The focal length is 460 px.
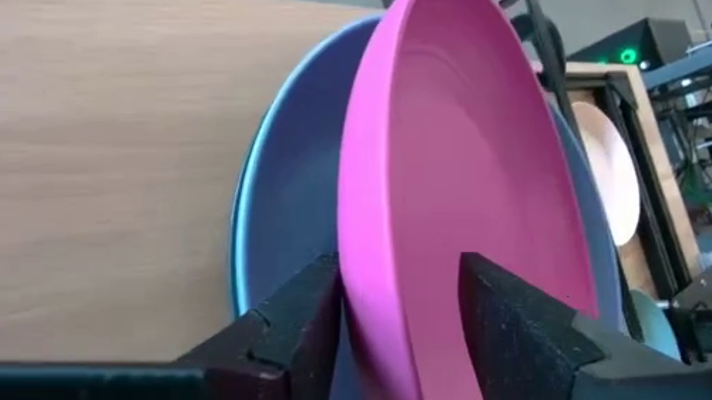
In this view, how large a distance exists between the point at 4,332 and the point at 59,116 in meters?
0.062

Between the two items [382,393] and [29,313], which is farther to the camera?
[29,313]

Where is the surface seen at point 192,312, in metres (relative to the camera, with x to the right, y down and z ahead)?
(-0.052, 0.036, 0.148)

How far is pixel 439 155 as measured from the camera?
0.179 metres

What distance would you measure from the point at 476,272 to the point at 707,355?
696 mm

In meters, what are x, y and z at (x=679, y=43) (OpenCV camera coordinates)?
(1.445, -0.699, 1.998)

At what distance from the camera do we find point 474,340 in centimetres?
9.4

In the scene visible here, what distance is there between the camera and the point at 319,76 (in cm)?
14.8

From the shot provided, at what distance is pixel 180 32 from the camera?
0.165 m

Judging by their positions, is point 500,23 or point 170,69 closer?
point 170,69

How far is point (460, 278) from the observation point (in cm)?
10.2

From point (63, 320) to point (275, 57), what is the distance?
0.118 metres

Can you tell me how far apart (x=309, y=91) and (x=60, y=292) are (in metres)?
0.092

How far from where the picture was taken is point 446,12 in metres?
0.162

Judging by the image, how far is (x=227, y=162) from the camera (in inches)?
6.47

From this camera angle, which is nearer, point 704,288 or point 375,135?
point 375,135

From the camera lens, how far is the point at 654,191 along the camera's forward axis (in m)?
0.659
